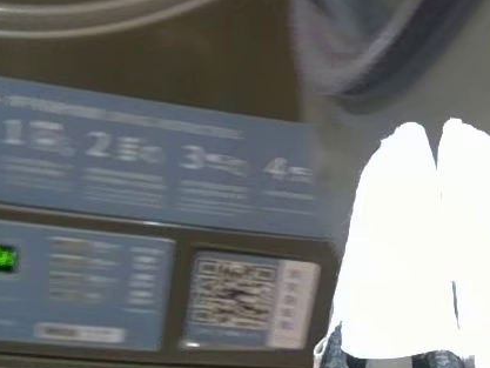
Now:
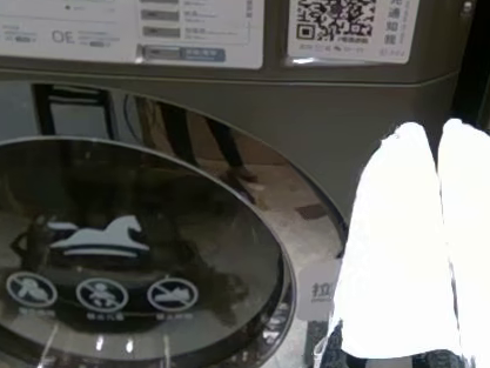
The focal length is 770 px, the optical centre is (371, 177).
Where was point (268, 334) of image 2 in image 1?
out of view
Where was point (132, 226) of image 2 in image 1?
out of view
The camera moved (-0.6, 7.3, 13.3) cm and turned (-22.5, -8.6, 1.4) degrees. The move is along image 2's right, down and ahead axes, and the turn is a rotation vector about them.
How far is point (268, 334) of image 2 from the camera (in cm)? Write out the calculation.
In image 1: out of view, so can't triangulate
Estimated depth ≈ 92.1 cm
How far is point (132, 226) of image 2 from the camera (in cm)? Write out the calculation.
In image 1: out of view, so can't triangulate
Estimated depth ≈ 78.6 cm
